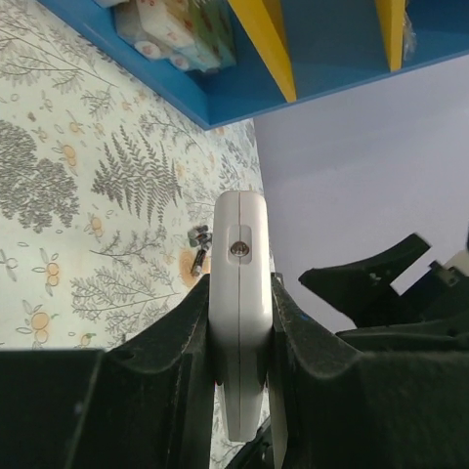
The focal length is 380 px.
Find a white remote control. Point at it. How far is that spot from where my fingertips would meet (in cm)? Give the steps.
Where the fingertips would meet: at (241, 284), depth: about 14.9 cm
White remote control: at (240, 295), depth: about 9.8 cm
Ahead = object depth - fingertip depth = 9.8 - 14.9 = -5.1 cm
Right of the fingertips: about 0.0 cm
Down from the fingertips: about -0.3 cm
Total distance = sqrt(ahead^2 + right^2 + down^2) = sqrt((-5.1)^2 + 0.0^2 + (-0.3)^2) = 5.1 cm
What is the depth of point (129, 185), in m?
0.366
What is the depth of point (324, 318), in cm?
79.9
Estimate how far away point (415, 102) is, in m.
0.779
